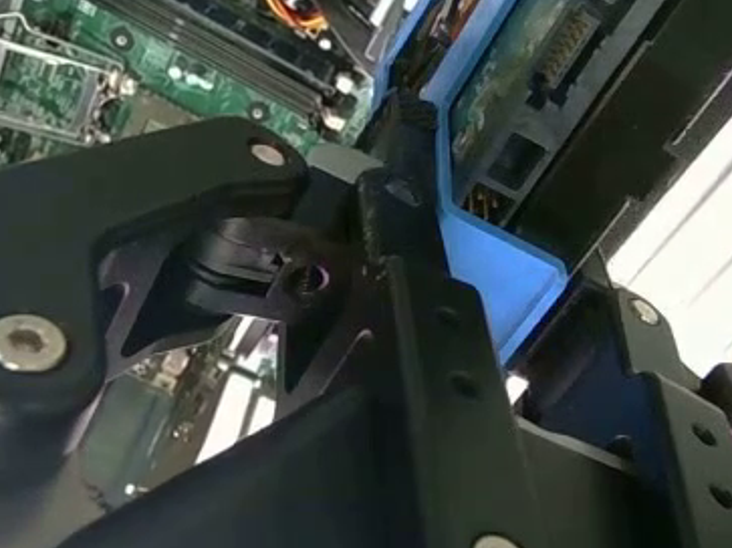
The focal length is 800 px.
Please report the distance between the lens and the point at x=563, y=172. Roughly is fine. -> Roughly 0.12 m.
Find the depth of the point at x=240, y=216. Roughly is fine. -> Roughly 0.10 m.
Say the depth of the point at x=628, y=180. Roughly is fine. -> Roughly 0.12 m.
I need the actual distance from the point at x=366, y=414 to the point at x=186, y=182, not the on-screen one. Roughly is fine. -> Roughly 0.04 m.
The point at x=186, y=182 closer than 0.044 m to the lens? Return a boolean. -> False
